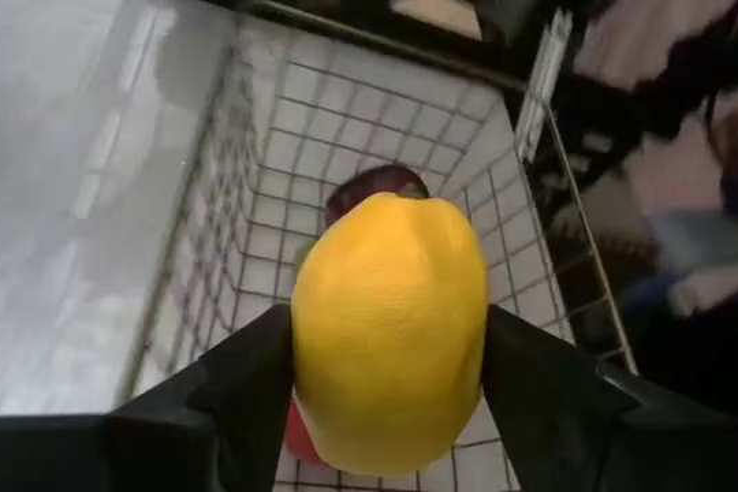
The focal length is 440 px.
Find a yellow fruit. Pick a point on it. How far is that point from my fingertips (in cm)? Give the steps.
Where the fingertips would meet: at (385, 327), depth ≈ 11.0 cm
Yellow fruit: at (390, 287), depth ≈ 8.7 cm
Ahead = object depth - fingertip depth = 8.7 - 11.0 = -2.3 cm
Right of the fingertips ≈ -0.1 cm
Down from the fingertips ≈ -1.2 cm
Total distance = √(ahead² + right² + down²) = √((-2.3)² + (-0.1)² + (-1.2)²) = 2.6 cm
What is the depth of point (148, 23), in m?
0.404
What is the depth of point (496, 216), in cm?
42.5
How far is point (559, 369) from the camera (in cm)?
7.2
